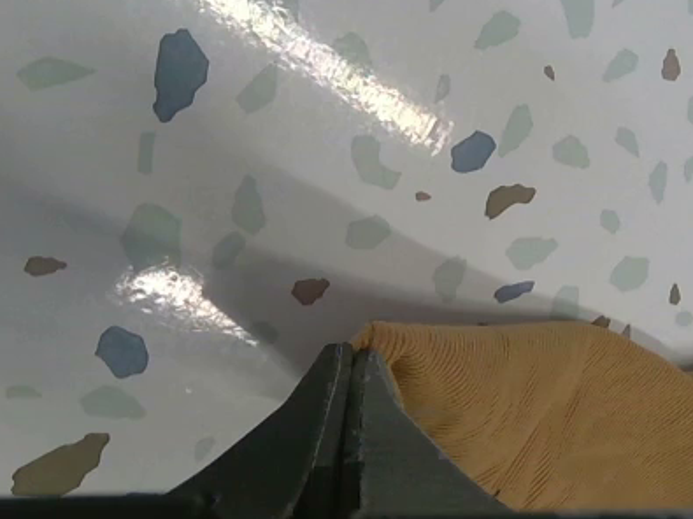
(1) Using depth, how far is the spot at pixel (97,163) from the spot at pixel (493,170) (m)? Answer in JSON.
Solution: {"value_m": 0.114}
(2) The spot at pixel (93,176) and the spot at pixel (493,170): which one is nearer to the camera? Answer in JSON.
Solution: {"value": "spot at pixel (93,176)"}
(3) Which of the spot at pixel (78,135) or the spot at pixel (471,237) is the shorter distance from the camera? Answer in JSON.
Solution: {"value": "spot at pixel (78,135)"}
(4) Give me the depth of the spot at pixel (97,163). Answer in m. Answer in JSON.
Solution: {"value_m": 0.165}
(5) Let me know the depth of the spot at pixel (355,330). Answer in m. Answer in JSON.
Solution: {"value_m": 0.211}
